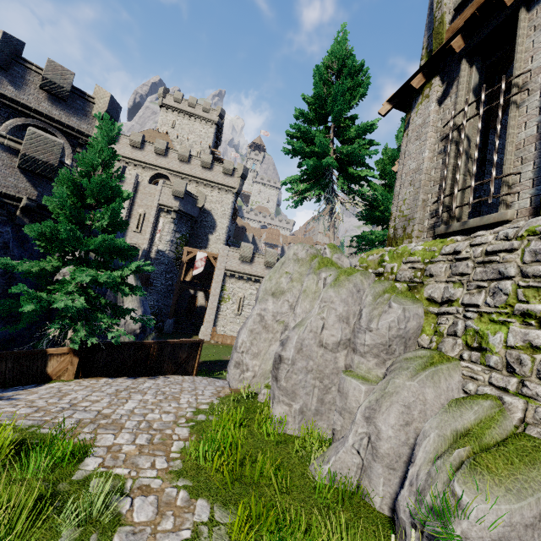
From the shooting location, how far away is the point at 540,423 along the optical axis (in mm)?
3480

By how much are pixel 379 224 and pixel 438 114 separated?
976cm

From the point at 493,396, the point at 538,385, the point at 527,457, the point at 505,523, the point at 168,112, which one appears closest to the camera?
the point at 505,523

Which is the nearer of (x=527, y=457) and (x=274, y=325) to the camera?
(x=527, y=457)

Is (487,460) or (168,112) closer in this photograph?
(487,460)

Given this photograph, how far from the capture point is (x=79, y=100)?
57.4 feet

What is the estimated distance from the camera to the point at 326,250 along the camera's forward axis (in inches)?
449

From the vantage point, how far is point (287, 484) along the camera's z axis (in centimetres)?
420

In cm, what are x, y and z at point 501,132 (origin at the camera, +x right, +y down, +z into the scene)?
(825, -493, 966)

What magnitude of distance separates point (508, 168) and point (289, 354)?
6100 millimetres

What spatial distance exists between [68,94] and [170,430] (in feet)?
68.7

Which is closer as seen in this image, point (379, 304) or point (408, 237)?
point (379, 304)

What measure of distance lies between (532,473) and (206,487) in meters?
4.19

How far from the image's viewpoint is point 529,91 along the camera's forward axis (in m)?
5.58

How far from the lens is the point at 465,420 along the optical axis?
12.5ft

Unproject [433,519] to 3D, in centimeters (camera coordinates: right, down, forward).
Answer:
(187, 286, 311)

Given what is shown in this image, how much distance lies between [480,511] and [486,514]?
16 centimetres

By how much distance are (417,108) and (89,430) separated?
1207 centimetres

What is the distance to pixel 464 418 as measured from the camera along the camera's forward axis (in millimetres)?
3822

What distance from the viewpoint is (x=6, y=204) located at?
1283 cm

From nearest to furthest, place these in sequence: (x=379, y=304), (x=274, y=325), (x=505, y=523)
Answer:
(x=505, y=523), (x=379, y=304), (x=274, y=325)

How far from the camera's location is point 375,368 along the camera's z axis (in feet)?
18.5

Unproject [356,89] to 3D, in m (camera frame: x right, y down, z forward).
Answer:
(4.49, -9.48, 14.15)
